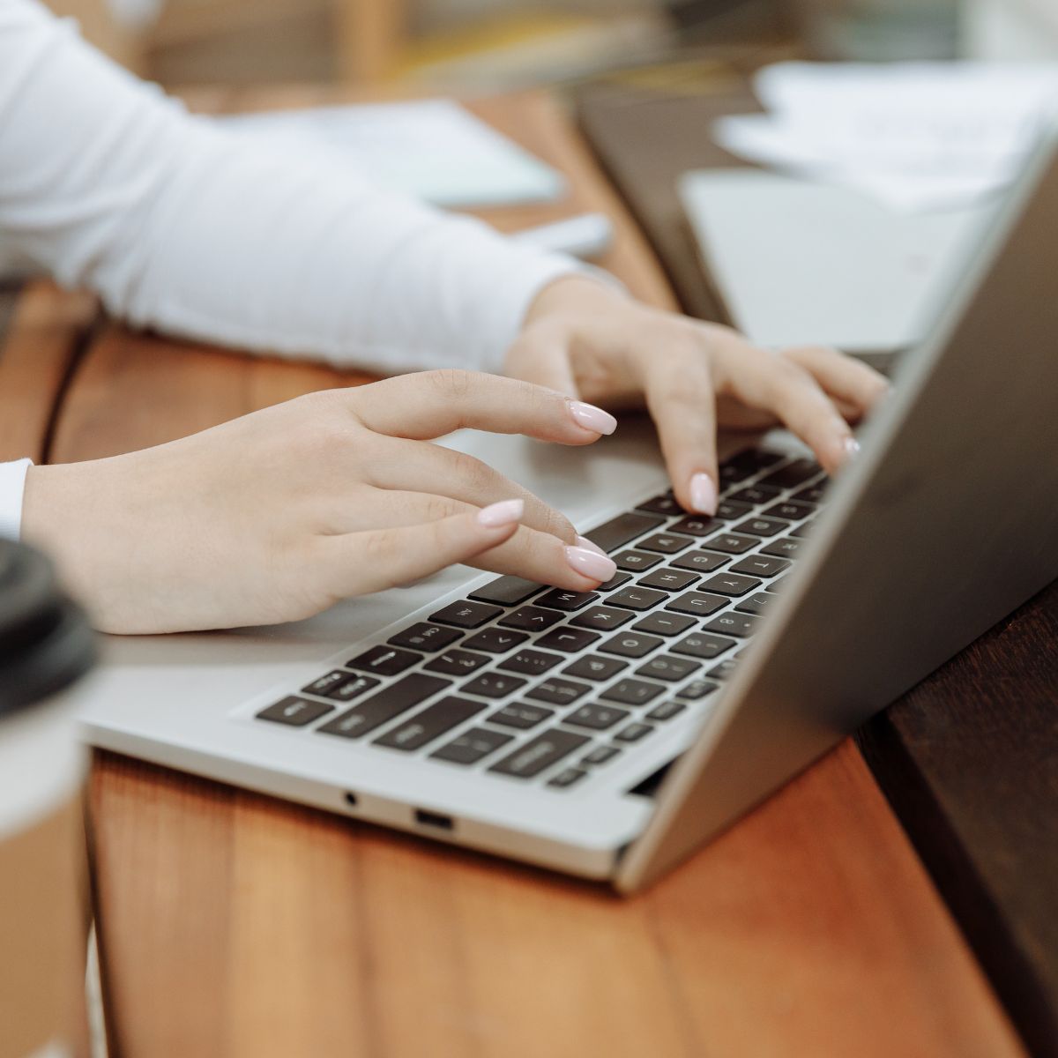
> Find the distance between the laptop keyboard @ (577, 644) and the camera.
(A) 23 inches
(B) 82 inches
(C) 43 inches
(A) 23 inches
> the black keyboard key @ (384, 705) or the spacebar key @ (622, 530) nearer to camera
(A) the spacebar key
(B) the black keyboard key
(B) the black keyboard key
> Depth comparison between the spot at (207, 793) and the spot at (270, 212): which is farther?
(A) the spot at (207, 793)
(B) the spot at (270, 212)
(B) the spot at (270, 212)
> Could you figure out which of the spot at (324, 178) and the spot at (445, 525) is farther away?
(A) the spot at (445, 525)
(B) the spot at (324, 178)
(B) the spot at (324, 178)
> Report the point-to-point distance between the black keyboard key @ (384, 705) and the spacebar key @ (622, 530).
(A) 6 inches
(B) 10 inches
(A) 6 inches
